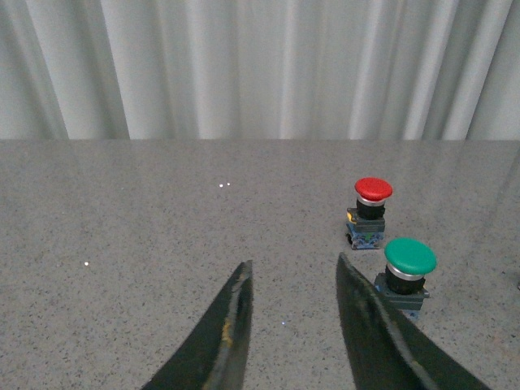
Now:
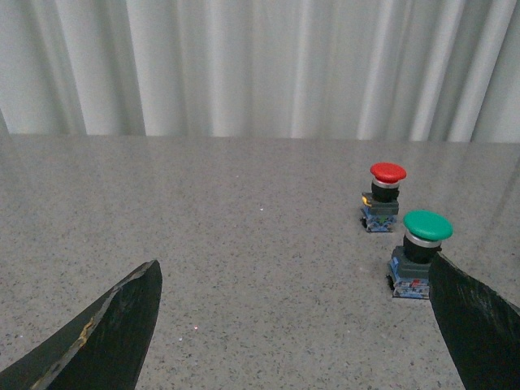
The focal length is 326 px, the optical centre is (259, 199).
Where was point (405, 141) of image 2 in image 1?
[397, 141]
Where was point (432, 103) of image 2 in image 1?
[426, 101]
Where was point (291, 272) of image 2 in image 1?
[270, 299]
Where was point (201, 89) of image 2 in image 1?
[185, 90]
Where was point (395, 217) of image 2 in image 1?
[381, 234]
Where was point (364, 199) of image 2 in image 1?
[349, 216]
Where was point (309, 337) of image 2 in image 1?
[285, 376]
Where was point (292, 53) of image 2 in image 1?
[279, 51]
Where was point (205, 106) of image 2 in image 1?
[190, 108]
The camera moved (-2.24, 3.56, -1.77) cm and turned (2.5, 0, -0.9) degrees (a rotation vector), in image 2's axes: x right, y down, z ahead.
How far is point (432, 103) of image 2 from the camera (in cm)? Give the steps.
In image 1: (426, 101)
Lens distortion: small
With the camera's turn undone = (426, 101) rotated by (-2.5, 0, 0.9) degrees = (425, 119)
Parallax in y = 119 − 103 = 16 px
Pixels from centre = 119 − 199 = -80 px
Depth = (focal length × move down − pixels from centre × move ahead) / parallax = (326 × 3.56 − (-80) × (-1.77)) / 16 = (1160.56 − 141.6) / 16 = 1018.96 / 16 = 63.7 cm
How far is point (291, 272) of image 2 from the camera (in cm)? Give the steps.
In image 1: (270, 299)
Lens distortion: small
With the camera's turn undone = (270, 299) rotated by (-2.5, 0, 0.9) degrees = (268, 315)
Parallax in y = 315 − 272 = 43 px
Pixels from centre = 315 − 199 = 116 px
Depth = (focal length × move down − pixels from centre × move ahead) / parallax = (326 × 3.56 − 116 × (-1.77)) / 43 = (1160.56 − (-205.32)) / 43 = 1365.88 / 43 = 31.8 cm
